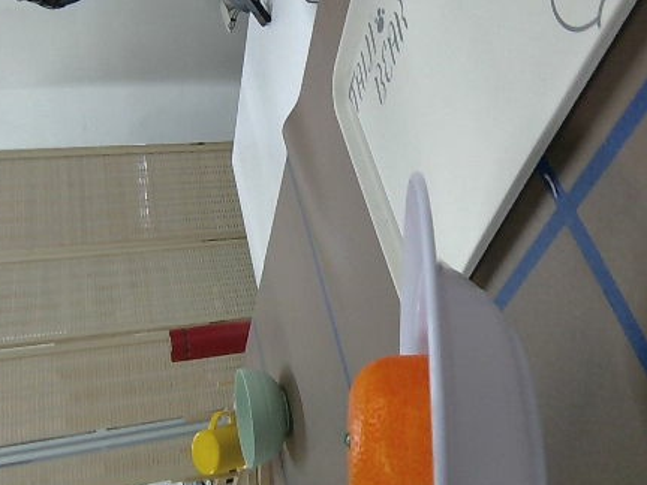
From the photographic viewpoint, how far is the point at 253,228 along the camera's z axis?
166.1 centimetres

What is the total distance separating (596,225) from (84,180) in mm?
2330

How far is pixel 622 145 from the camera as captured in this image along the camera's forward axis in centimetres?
28.9

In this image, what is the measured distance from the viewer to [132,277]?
2275 mm

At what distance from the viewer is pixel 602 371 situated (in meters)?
0.32

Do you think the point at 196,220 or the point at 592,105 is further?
the point at 196,220

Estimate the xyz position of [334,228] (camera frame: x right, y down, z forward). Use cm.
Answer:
(1.2, -1.4, 69.7)

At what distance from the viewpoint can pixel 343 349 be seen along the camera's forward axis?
0.70 m

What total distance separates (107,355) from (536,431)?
204.1cm

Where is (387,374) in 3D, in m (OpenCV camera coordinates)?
(0.021, 0.043, 0.229)

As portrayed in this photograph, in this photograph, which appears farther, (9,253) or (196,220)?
(196,220)

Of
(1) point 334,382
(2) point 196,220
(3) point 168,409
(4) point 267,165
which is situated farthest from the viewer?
(2) point 196,220

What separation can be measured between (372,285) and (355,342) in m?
0.09

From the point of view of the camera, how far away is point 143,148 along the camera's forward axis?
8.343ft

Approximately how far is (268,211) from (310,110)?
75.2 centimetres

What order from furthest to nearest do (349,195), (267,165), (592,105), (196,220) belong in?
1. (196,220)
2. (267,165)
3. (349,195)
4. (592,105)

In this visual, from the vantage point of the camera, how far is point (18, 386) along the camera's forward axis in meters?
2.01

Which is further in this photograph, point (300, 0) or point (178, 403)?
point (178, 403)

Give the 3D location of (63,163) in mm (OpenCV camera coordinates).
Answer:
(-885, -271, 2452)

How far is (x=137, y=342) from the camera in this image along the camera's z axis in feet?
7.01

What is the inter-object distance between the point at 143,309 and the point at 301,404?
142.7 centimetres

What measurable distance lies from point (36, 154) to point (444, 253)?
2278 millimetres

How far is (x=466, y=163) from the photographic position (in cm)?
41.8
